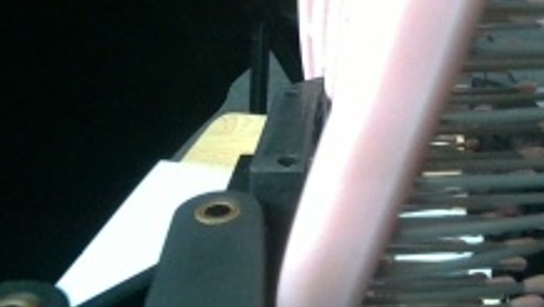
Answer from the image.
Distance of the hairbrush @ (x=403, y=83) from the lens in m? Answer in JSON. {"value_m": 0.05}
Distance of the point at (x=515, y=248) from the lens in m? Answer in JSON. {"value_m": 0.07}
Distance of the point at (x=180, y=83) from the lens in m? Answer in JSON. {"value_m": 1.40}
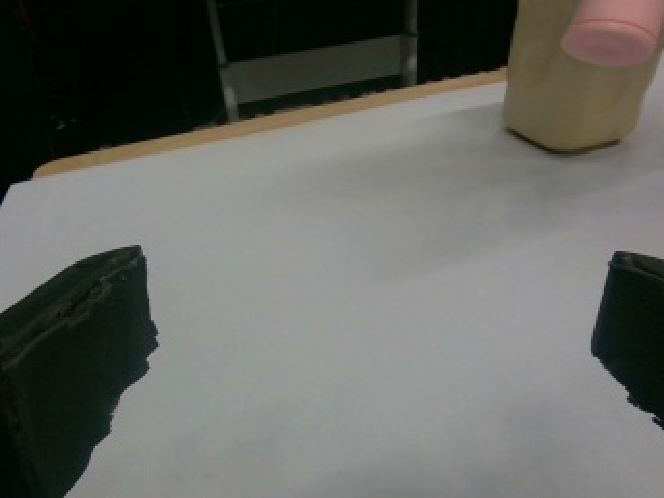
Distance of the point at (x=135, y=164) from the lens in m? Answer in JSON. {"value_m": 0.39}
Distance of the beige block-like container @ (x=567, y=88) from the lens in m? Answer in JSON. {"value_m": 0.32}
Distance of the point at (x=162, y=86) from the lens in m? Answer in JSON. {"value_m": 1.62}
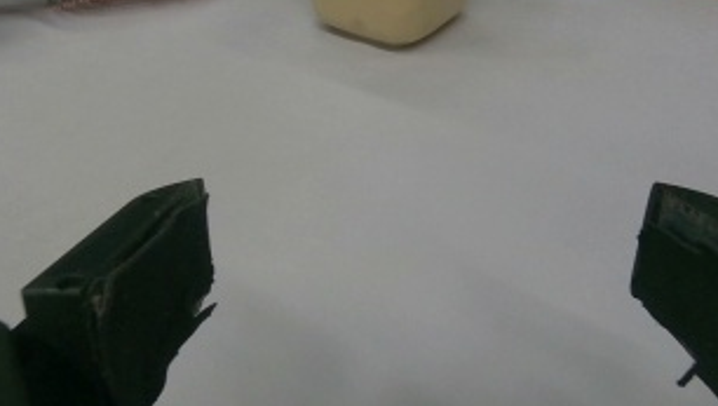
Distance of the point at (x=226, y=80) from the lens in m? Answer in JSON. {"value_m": 0.28}
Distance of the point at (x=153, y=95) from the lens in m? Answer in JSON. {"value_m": 0.27}
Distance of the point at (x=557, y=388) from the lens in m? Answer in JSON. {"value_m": 0.15}
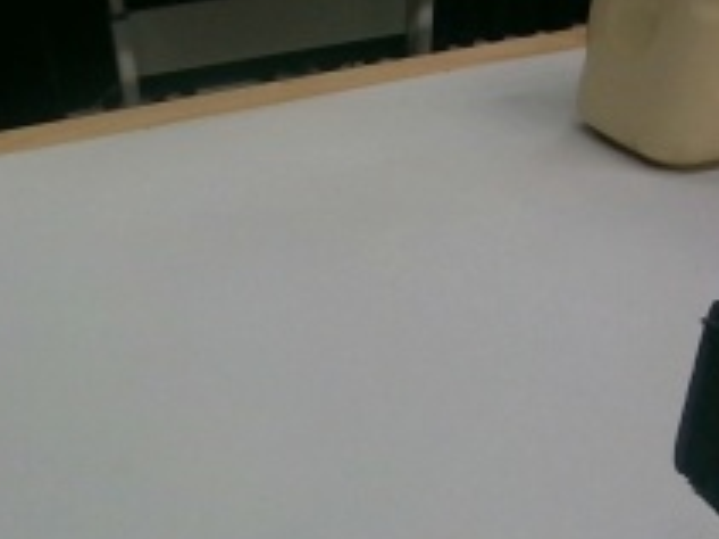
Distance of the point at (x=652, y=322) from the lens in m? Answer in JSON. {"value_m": 0.27}
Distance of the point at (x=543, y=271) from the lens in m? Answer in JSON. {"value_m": 0.30}
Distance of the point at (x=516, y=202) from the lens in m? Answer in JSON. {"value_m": 0.35}
